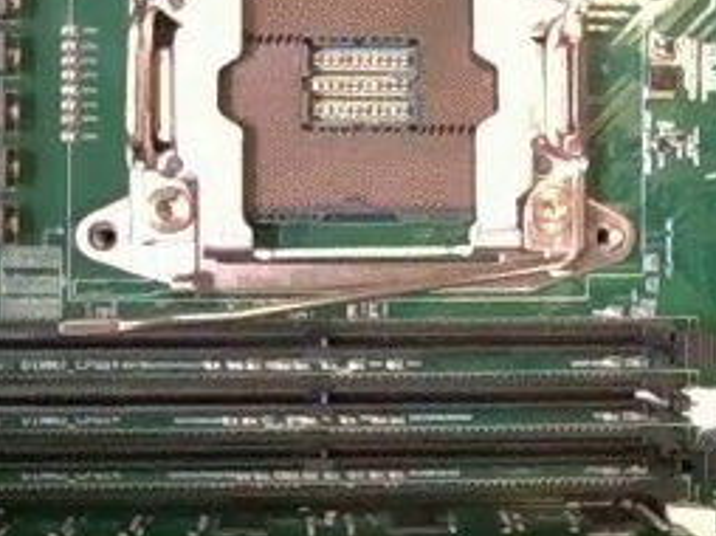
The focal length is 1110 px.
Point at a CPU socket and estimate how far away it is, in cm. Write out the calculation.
Pixel: (353, 55)
Edges: (128, 88), (582, 88)
Size in the image = 582 − 128 = 454 px
Actual size ≈ 8.4 cm
Depth = focal length × actual size / size in the image = 1110 × 8.4 / 454 = 20.5 cm
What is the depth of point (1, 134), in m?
0.21
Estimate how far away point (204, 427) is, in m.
0.21
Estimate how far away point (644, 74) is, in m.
0.21
